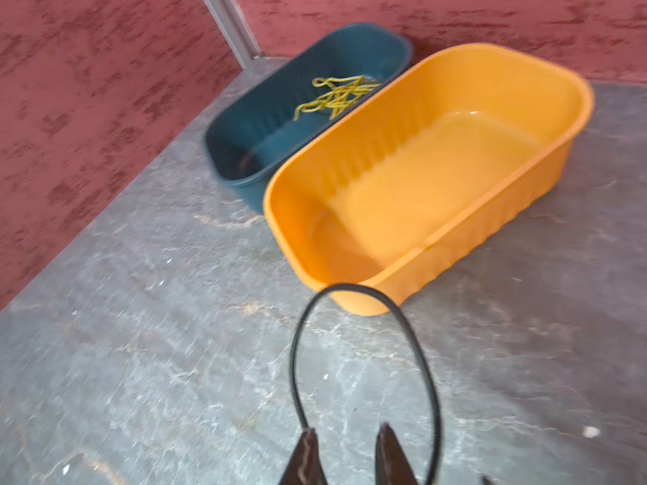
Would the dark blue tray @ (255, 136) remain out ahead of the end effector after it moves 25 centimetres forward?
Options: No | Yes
Yes
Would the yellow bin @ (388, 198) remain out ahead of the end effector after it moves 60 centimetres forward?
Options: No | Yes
No
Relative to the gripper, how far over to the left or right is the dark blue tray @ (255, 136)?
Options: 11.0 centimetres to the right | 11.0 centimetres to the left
11.0 centimetres to the left
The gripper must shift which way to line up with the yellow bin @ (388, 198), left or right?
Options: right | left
right
